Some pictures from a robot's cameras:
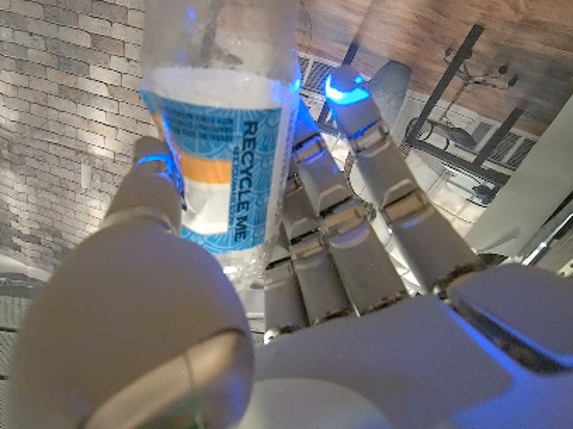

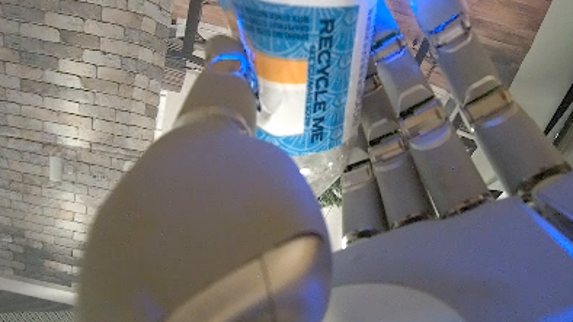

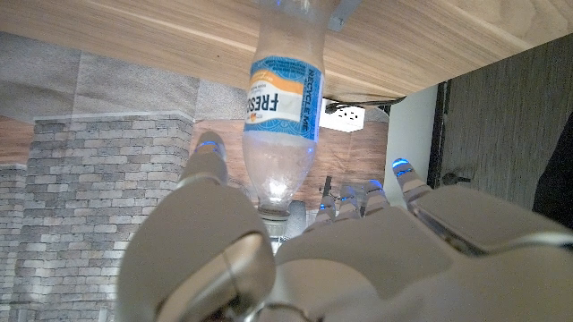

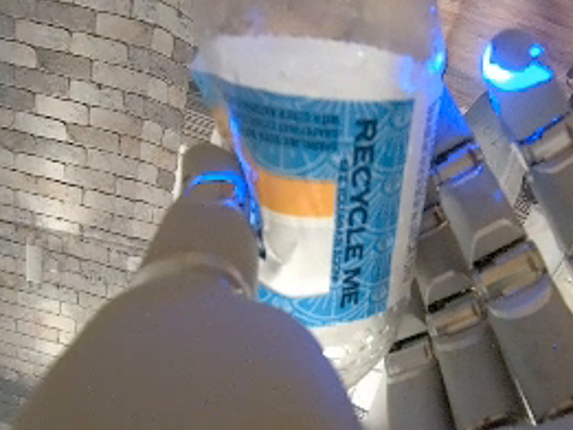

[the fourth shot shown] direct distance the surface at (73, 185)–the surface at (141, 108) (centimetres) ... 10
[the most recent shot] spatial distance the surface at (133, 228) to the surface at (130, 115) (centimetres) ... 11
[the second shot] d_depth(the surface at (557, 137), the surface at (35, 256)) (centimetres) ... 69
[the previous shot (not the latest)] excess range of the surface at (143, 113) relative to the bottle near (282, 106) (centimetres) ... 30
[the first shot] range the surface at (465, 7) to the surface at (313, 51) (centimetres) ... 21
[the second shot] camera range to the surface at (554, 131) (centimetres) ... 133
